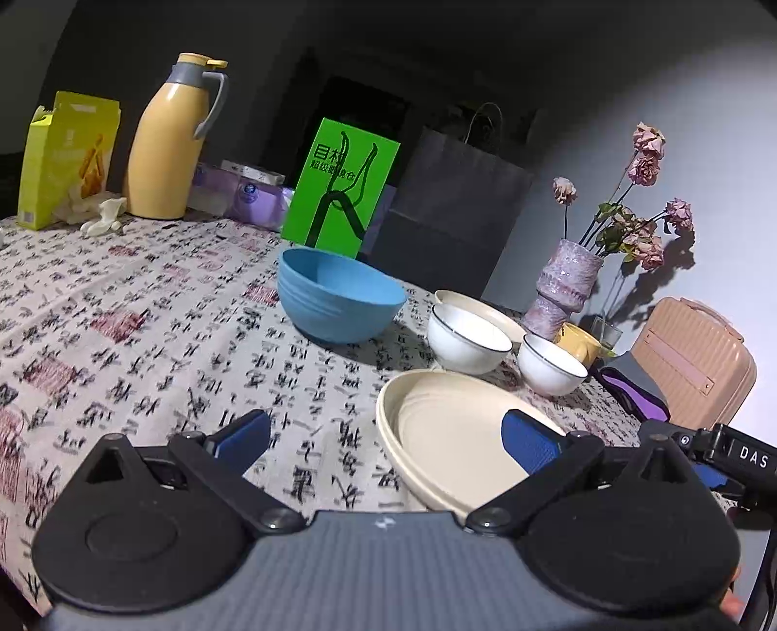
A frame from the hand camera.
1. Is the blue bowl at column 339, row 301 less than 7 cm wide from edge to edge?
no
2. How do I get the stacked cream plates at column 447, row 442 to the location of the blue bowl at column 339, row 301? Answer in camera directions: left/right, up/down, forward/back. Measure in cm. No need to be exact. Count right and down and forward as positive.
(-10, -13, 3)
